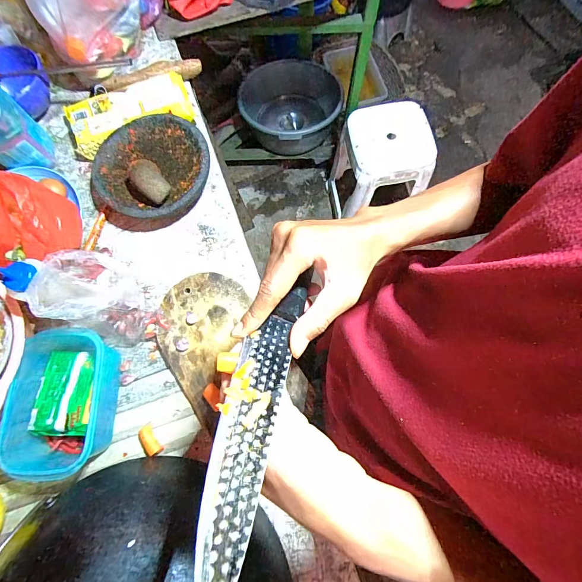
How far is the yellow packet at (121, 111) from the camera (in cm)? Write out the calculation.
Opposite edges: (70, 136), (188, 95)
Real size ≈ 24.7 cm
Size in the image = √((188 − 70)² + (136 − 95)²) = 125 px
Focal length ≈ 330 px
Distance = focal length × real size / size in the image = 330 × 24.7 / 125 = 65.2 cm
